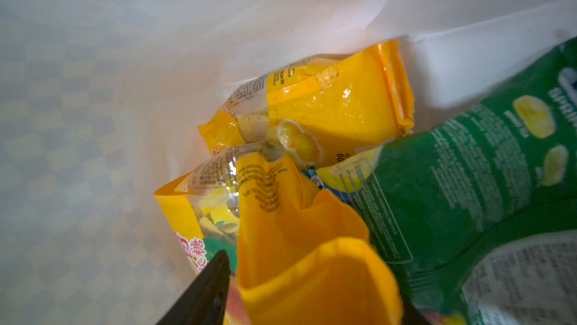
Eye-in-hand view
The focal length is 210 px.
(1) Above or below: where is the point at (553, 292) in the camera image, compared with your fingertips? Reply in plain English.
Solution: The point at (553, 292) appears below the fingertips in the camera image.
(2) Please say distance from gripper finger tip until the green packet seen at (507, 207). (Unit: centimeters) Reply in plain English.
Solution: The distance separating the green packet seen at (507, 207) from the fingertips is 9 cm.
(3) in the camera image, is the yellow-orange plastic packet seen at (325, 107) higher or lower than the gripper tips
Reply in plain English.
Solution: In the camera image, the yellow-orange plastic packet seen at (325, 107) appears higher than the gripper tips.
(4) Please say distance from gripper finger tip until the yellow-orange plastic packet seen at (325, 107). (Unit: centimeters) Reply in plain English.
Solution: The distance separating the yellow-orange plastic packet seen at (325, 107) from the fingertips is 8 cm.
